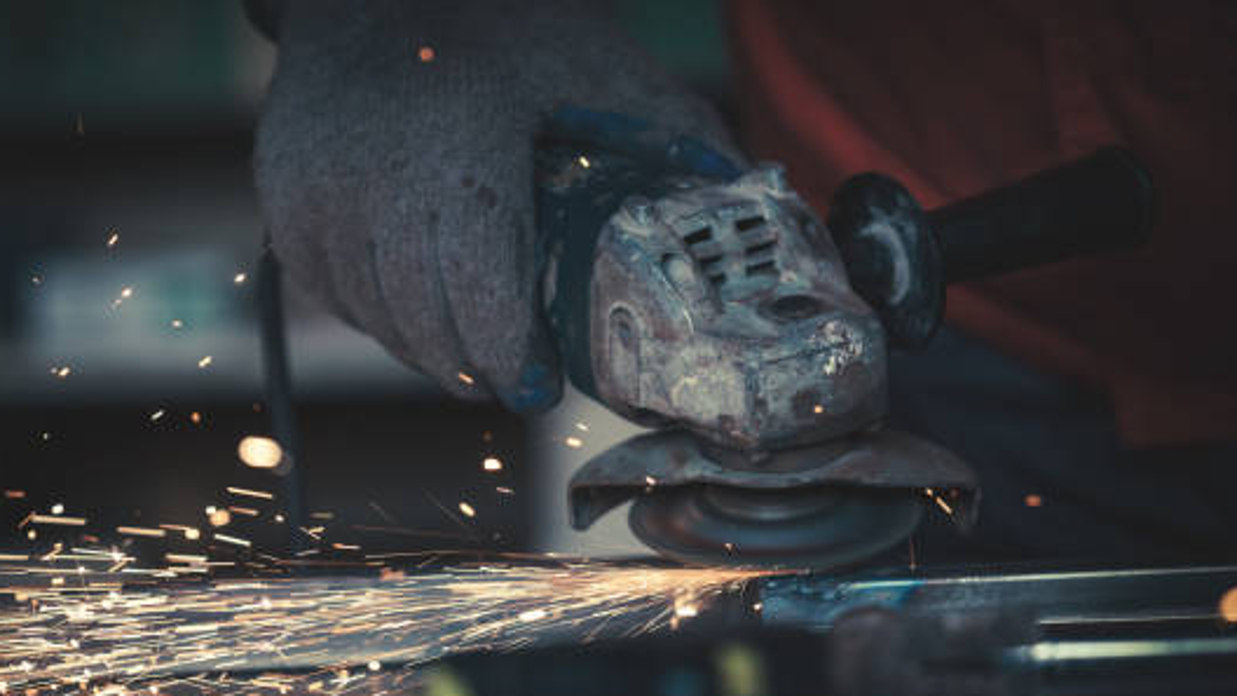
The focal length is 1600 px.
Can you estimate how wide the angle grinder located at x=781, y=336 actually is? A rough figure will do. Reply in plain English.
=> Around 186mm across.
Give the true size of the hand grip on grinder located at x=982, y=233 along its longest axis. A rough figure will do. Reply in plain English.
=> I'd say 103mm.
How far off is the angle grinder located at x=781, y=336 from whoever took this picture? A rough figure will do. Reply in plain English.
=> The angle grinder located at x=781, y=336 sits about 475mm away.
At what distance from the camera does the hand grip on grinder located at x=982, y=233 appear? A rough figure will do. Reply in plain English.
=> Maybe 523mm.
